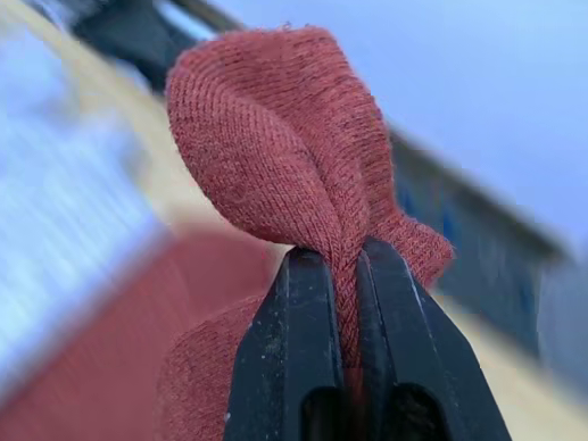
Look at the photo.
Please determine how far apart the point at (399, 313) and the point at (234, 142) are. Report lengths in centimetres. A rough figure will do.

5 cm

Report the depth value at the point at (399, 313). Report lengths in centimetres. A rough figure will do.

7 cm

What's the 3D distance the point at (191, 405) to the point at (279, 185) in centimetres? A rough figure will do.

5 cm

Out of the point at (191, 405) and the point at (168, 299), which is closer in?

the point at (191, 405)

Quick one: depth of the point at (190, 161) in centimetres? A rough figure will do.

10 cm

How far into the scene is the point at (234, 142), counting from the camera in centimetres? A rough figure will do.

9 cm

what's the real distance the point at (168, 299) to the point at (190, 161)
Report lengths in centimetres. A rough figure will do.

13 cm

